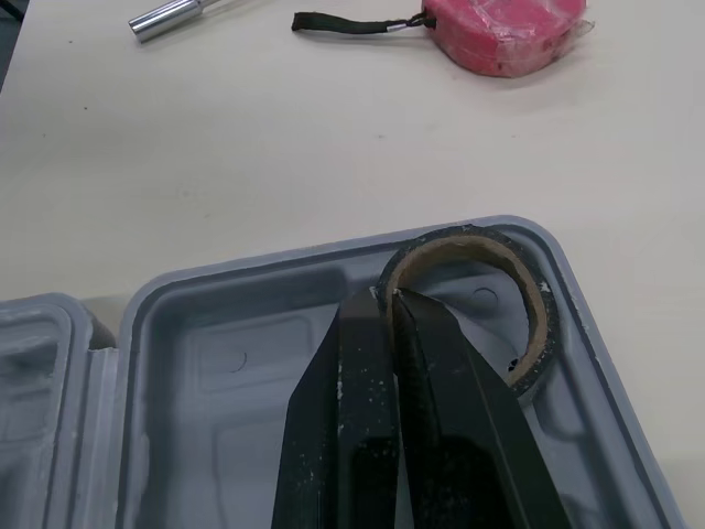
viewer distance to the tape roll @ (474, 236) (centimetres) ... 10.3
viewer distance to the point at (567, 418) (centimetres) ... 10.0
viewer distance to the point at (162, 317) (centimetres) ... 11.9
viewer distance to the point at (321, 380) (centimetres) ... 6.7
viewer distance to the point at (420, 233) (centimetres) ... 11.6
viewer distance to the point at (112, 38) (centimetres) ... 21.3
